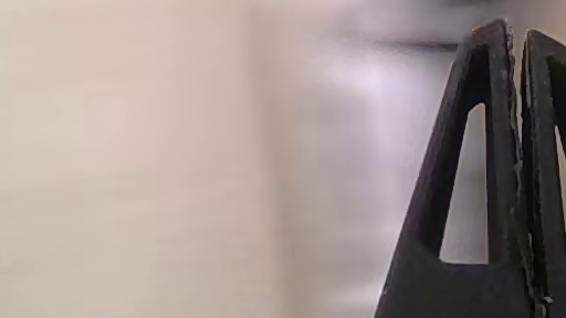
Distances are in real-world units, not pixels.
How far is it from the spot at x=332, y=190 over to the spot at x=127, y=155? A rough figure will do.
14 centimeters
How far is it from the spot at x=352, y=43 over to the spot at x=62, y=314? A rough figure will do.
28 centimeters
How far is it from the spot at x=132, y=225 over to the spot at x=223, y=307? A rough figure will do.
8 centimeters
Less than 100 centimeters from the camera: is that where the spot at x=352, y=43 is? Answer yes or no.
Yes
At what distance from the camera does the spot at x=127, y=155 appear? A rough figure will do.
52 centimeters
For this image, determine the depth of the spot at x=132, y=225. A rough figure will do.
49 centimeters
